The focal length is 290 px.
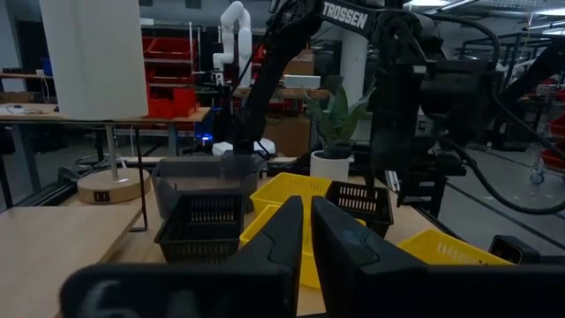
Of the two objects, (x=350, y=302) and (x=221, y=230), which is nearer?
(x=350, y=302)

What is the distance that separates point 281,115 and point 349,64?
2.162 m

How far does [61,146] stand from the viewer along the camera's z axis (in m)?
3.576

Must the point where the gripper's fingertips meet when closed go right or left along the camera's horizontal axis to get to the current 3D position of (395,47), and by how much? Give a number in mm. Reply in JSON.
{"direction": "right", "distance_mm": 136}

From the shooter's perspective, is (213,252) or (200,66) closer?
(213,252)

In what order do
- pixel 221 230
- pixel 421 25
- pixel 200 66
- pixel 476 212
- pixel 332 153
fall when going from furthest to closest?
1. pixel 200 66
2. pixel 476 212
3. pixel 332 153
4. pixel 221 230
5. pixel 421 25

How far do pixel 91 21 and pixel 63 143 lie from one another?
398.2cm

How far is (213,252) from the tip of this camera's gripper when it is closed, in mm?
312

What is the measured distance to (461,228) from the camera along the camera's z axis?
2058 mm

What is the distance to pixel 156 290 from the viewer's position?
3.3cm

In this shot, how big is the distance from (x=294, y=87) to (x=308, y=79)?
0.423ft

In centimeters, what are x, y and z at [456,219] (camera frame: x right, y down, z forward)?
(132.7, 44.4, 218.8)

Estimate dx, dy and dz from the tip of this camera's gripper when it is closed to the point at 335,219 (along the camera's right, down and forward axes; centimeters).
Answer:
(0.5, -0.2, -2.6)

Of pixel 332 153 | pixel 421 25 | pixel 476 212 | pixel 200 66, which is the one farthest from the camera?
pixel 200 66

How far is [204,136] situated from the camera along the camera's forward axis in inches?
124.36

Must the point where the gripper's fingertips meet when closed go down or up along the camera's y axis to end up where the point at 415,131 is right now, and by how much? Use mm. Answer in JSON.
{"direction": "up", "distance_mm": 60}

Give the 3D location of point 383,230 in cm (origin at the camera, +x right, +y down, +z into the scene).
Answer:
(15.3, 10.5, 44.1)

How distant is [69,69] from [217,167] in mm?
355

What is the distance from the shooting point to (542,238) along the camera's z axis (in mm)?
1966

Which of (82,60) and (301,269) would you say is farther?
(82,60)

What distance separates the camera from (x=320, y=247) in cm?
8.9

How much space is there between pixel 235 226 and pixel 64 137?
419.8 cm

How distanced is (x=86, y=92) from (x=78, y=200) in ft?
0.800

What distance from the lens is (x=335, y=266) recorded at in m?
0.076

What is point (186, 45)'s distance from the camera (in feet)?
11.535

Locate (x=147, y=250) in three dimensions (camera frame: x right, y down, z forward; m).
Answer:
(-0.213, 0.138, 0.443)

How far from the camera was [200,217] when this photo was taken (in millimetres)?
512
